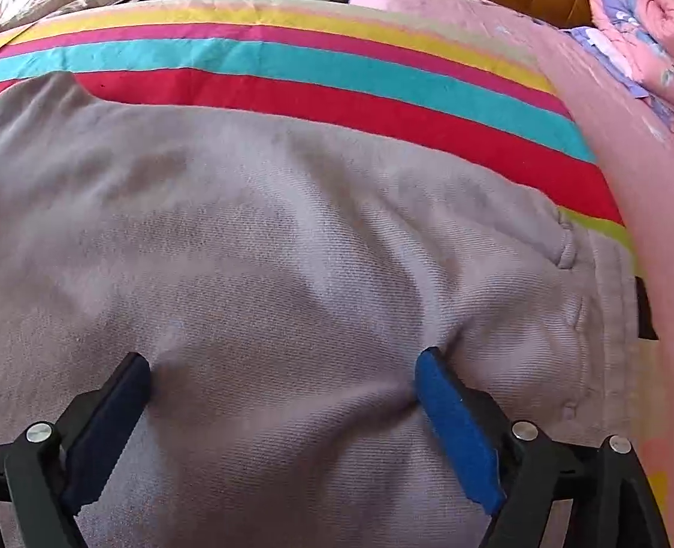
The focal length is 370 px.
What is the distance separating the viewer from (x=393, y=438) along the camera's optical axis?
0.101 meters

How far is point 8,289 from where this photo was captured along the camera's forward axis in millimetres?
113

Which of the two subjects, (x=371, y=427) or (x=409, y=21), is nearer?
(x=371, y=427)

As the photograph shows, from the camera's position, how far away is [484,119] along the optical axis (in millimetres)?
244

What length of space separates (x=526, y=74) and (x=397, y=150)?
0.278 metres

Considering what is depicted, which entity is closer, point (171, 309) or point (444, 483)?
point (444, 483)

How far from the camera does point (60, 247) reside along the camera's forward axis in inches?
5.05

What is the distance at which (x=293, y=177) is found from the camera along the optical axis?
15.9cm

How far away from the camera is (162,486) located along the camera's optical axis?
3.46 inches

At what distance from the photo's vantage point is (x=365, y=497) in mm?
92

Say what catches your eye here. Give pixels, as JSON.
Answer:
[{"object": "pink bed", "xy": [672, 221]}]

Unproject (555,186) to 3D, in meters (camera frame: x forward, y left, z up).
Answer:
(0.218, -0.152, 0.057)

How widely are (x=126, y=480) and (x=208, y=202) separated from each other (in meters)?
0.113

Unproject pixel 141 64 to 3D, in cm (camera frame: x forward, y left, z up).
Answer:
(23.2, 15.2, 16.9)

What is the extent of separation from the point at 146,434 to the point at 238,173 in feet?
0.380

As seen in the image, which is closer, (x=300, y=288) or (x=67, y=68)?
(x=300, y=288)

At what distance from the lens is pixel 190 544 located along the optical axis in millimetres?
80

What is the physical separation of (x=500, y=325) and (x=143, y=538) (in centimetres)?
13.3
